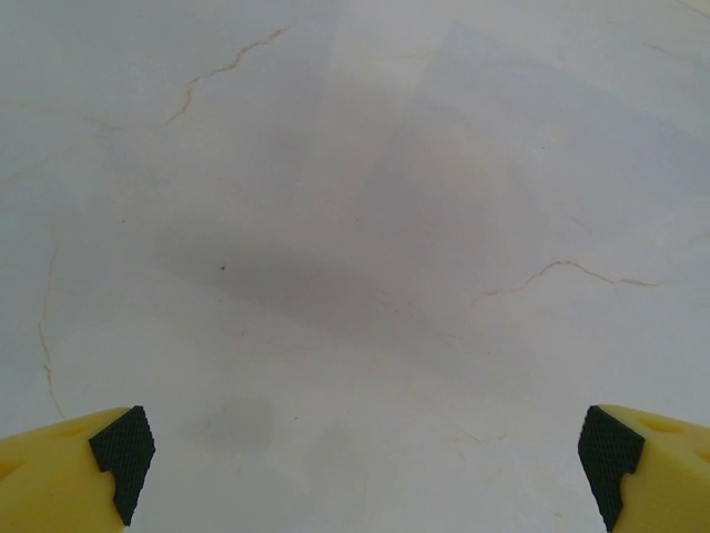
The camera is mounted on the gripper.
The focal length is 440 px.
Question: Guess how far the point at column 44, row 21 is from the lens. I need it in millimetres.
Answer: Approx. 218 mm.

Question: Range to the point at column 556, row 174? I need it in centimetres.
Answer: Approx. 26.9 cm.

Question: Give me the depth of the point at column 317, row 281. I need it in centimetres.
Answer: Approx. 20.8 cm.

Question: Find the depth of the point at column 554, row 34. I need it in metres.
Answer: Approx. 0.314 m.

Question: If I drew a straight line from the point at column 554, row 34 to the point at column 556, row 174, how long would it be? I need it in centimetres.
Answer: Approx. 12.2 cm.

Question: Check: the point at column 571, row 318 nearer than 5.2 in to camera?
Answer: No.

